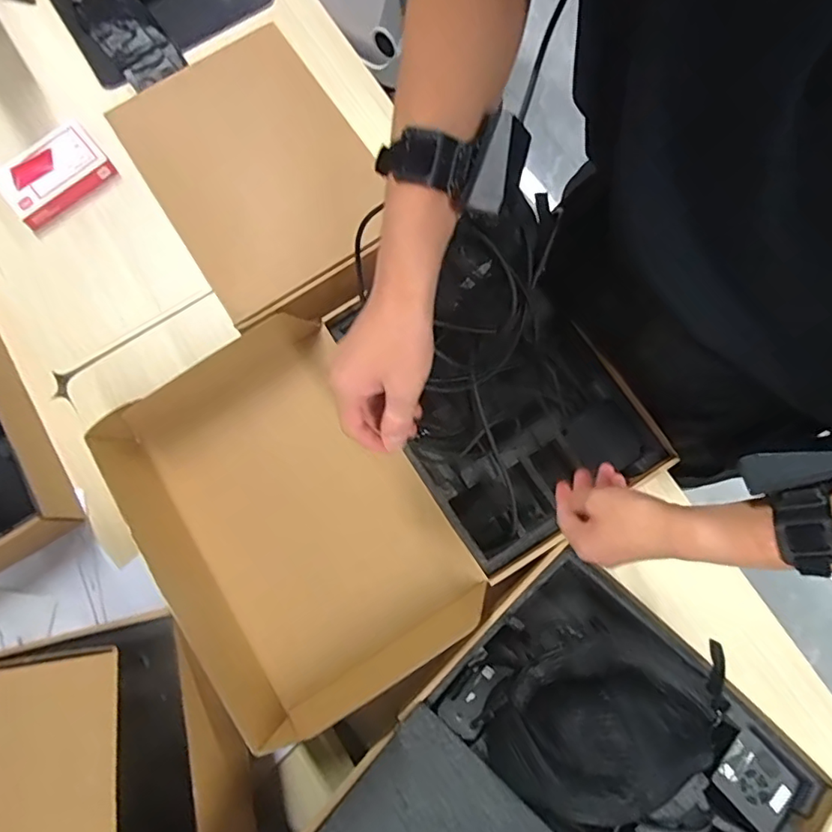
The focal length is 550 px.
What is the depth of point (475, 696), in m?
0.577
